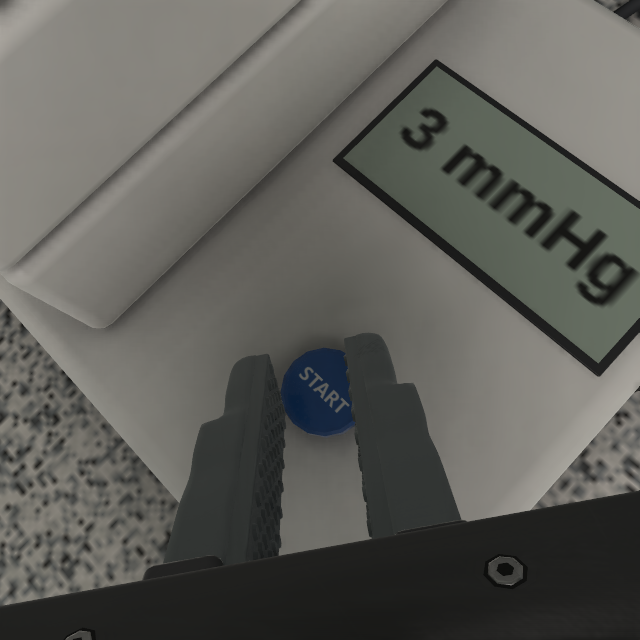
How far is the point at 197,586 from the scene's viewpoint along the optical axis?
0.074 m

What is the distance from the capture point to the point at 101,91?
136 mm

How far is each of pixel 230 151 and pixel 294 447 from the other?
0.314 ft

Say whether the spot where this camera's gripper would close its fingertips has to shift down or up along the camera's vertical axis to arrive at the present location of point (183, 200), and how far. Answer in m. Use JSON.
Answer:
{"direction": "up", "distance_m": 0.053}

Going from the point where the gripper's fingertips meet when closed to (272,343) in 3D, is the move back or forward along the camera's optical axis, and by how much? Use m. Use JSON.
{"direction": "forward", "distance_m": 0.037}

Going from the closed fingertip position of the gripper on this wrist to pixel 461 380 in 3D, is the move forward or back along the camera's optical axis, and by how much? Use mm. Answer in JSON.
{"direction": "forward", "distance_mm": 26}

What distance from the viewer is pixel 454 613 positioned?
0.208 ft

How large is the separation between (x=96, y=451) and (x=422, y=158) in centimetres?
17.6

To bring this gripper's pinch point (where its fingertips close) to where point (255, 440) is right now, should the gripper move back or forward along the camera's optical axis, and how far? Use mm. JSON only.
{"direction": "back", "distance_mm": 40}

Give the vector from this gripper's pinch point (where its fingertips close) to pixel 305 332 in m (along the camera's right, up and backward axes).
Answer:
(-0.003, 0.011, -0.037)

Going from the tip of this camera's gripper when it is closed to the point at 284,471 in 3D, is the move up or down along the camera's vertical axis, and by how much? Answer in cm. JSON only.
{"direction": "down", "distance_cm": 3.3}

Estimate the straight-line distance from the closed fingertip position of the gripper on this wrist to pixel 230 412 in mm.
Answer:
35

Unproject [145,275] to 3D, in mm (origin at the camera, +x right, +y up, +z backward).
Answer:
(-58, 15, -200)

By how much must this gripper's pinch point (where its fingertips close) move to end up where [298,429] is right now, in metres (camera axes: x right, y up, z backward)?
(-0.005, -0.020, -0.028)

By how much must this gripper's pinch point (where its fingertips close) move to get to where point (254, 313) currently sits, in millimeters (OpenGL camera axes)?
(-21, 18, -41)

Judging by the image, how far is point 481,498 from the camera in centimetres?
18.0

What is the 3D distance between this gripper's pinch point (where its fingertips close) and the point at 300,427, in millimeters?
28

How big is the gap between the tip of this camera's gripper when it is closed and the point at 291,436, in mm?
36

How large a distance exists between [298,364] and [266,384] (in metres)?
0.044

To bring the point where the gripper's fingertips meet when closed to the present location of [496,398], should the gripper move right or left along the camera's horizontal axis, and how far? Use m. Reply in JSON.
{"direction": "right", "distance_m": 0.057}
